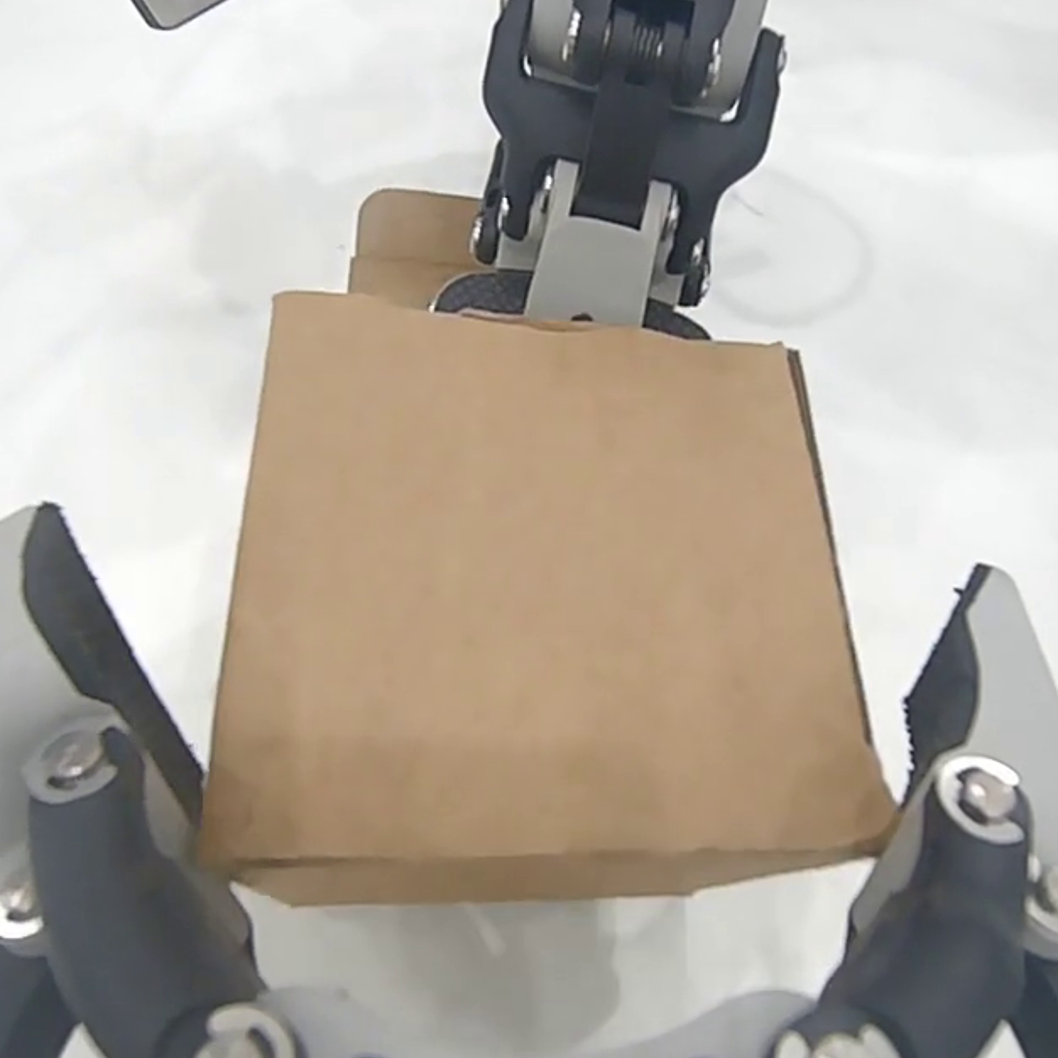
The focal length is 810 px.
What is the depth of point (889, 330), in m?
0.254
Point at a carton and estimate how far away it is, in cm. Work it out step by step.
Pixel: (528, 742)
Endpoints: (233, 586), (858, 667)
Span in pixels = √((858 - 233)² + (667 - 586)²) = 630 px
True span ≈ 8.0 cm
Distance from the camera = focal length × true span / span in pixels = 810 × 8.0 / 630 = 10.3 cm
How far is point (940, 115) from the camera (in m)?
0.316
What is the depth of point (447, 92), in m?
0.276
